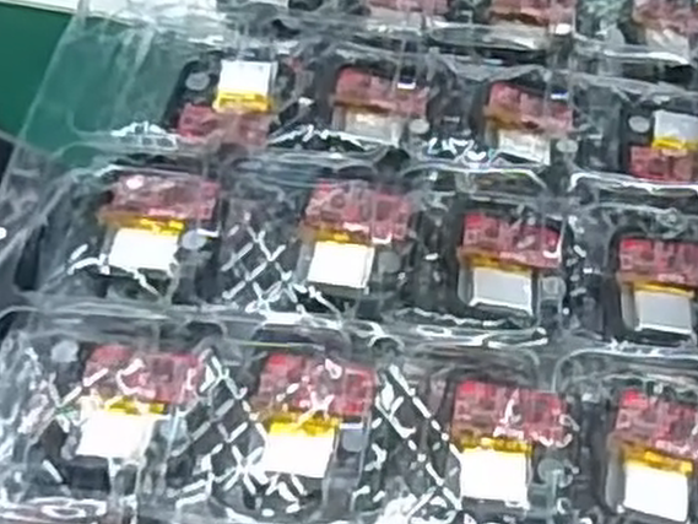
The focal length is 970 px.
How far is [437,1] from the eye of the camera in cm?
34.6

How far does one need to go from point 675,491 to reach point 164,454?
0.432 ft

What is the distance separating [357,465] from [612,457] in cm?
6.6

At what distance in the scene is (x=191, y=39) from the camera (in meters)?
0.343

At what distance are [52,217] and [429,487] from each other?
138 mm

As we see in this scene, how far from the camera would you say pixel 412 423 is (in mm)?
256

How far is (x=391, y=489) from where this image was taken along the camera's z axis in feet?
0.811

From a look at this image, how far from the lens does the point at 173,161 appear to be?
31.0cm

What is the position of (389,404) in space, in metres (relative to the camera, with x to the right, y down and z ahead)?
(0.011, 0.038, 0.259)

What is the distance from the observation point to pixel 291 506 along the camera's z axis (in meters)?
0.246

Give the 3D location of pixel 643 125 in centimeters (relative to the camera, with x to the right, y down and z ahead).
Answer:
(9.9, -4.6, 31.8)

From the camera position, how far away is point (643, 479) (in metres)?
0.247

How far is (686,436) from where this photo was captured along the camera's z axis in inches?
9.91

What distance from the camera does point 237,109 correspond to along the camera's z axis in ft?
1.094

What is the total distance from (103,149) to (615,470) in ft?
0.593

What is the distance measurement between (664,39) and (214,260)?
0.170m

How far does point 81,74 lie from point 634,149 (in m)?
0.178

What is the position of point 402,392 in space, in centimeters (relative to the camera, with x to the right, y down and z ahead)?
(1.5, 3.5, 26.0)
